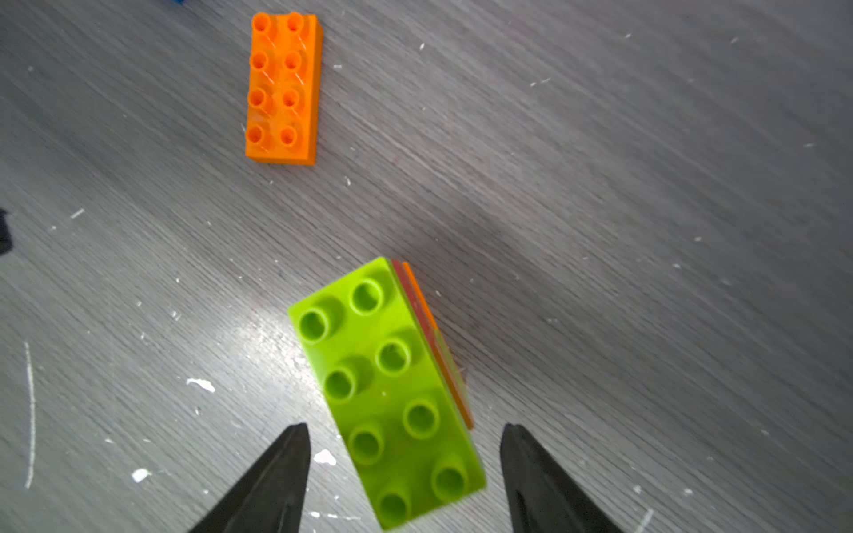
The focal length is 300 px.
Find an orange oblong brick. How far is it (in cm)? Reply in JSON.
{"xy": [285, 36], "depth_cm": 13.8}
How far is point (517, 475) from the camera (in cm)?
7.9
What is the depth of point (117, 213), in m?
0.164
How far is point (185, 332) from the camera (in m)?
0.159
